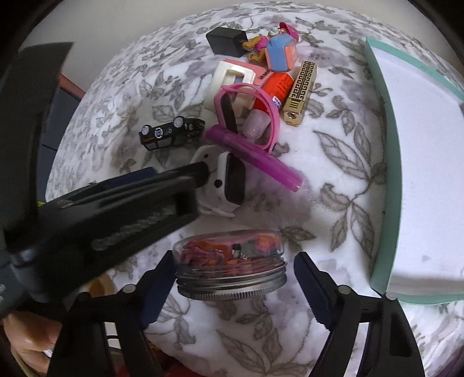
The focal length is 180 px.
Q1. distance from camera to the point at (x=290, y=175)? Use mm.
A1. ~124 mm

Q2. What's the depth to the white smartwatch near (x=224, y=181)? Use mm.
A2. ~119 mm

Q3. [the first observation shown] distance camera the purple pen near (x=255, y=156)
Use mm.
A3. ~124 mm

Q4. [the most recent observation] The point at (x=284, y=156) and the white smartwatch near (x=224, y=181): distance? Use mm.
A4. ~58 mm

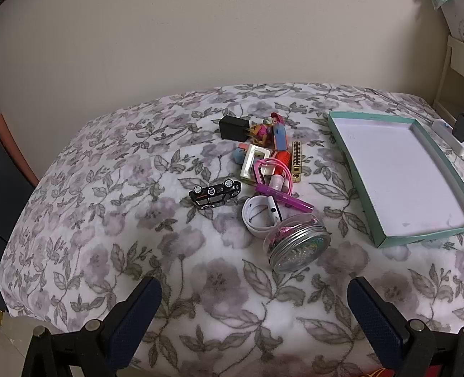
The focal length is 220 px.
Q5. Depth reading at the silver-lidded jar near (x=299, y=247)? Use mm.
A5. ~197 mm

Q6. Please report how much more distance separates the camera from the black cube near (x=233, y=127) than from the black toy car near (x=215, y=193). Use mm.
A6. ~98 mm

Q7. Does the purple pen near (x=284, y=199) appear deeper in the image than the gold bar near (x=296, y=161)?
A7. no

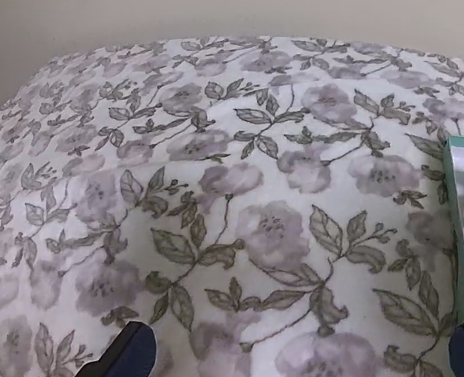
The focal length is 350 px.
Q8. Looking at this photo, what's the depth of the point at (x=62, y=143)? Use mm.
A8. ~483 mm

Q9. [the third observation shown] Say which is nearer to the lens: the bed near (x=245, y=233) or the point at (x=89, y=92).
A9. the bed near (x=245, y=233)

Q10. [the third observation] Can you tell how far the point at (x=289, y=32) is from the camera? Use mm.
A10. ~558 mm

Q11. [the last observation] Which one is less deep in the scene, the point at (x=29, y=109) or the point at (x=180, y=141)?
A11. the point at (x=180, y=141)

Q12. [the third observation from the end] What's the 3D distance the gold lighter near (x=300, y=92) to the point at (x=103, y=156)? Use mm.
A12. ~291 mm

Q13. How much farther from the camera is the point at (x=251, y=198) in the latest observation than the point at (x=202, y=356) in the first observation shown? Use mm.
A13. 209 mm

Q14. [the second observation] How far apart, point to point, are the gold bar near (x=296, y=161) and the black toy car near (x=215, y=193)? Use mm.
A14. ~132 mm

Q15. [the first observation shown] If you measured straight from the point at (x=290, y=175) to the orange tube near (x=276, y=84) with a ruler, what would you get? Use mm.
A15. ~85 mm

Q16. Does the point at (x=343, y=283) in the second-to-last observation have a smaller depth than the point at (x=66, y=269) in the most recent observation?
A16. yes

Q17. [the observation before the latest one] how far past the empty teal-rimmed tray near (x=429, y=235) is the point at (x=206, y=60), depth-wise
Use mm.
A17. ~401 mm

